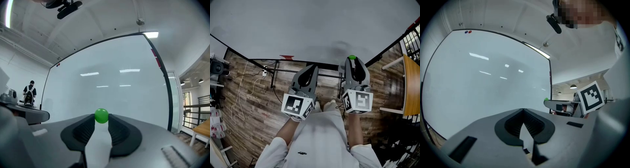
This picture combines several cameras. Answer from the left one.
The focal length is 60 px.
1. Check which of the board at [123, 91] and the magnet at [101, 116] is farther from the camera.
The board
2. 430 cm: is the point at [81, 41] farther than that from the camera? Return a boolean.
False
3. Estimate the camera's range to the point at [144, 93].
18.9 cm
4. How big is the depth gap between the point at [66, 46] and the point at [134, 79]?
196.5 cm
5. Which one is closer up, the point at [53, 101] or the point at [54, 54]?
The point at [53, 101]
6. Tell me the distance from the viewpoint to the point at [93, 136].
19.0 cm
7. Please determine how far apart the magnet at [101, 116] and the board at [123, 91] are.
14.2 cm
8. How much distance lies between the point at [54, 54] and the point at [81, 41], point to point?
140.0 cm
